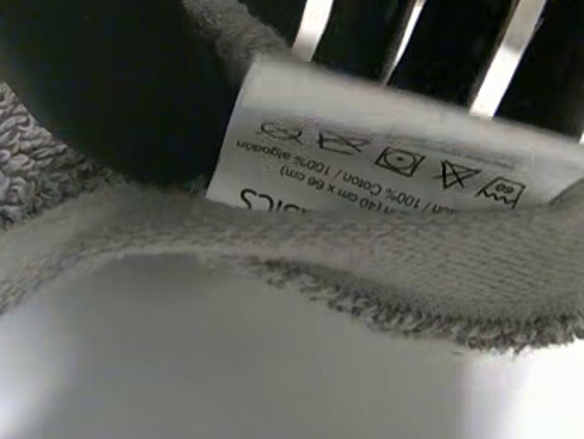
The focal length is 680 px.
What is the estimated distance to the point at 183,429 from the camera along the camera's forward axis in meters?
0.271

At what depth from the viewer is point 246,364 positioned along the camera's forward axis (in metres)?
0.300

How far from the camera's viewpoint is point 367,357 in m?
0.319

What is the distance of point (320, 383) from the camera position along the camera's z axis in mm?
302

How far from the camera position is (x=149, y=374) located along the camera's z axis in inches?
11.24

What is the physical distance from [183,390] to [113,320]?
46 millimetres

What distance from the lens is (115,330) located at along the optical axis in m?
0.297

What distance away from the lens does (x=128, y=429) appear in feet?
0.872

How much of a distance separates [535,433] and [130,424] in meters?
0.183

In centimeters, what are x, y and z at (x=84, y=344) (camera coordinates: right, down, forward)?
(-8.7, 5.2, 28.8)

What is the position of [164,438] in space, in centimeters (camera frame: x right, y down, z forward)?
(-4.9, 8.5, 26.6)

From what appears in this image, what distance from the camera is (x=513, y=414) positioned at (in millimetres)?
318

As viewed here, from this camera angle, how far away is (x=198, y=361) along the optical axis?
0.296 m

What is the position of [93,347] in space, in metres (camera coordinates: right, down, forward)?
(-0.084, 0.054, 0.288)
